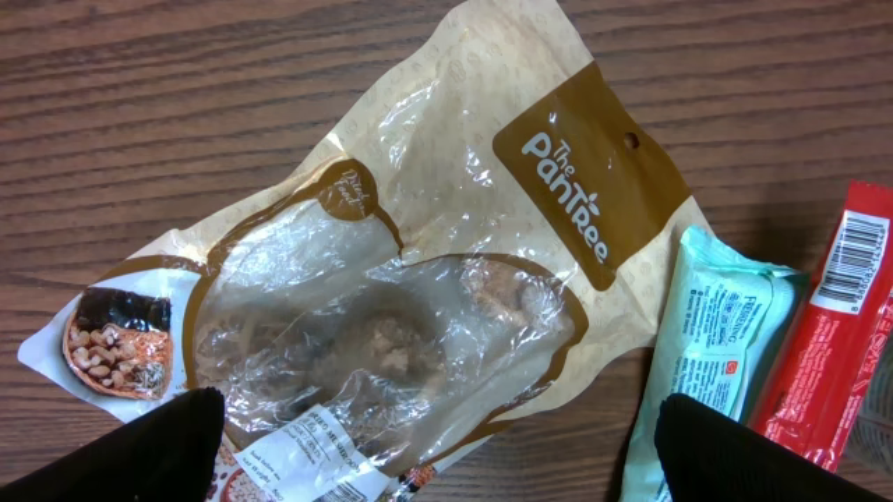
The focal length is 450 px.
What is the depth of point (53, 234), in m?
0.178
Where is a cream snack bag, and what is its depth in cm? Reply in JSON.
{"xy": [401, 301], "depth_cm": 16.6}
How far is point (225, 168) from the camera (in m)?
0.179
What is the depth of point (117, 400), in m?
0.157
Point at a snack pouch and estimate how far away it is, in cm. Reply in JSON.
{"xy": [730, 308], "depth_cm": 16.5}
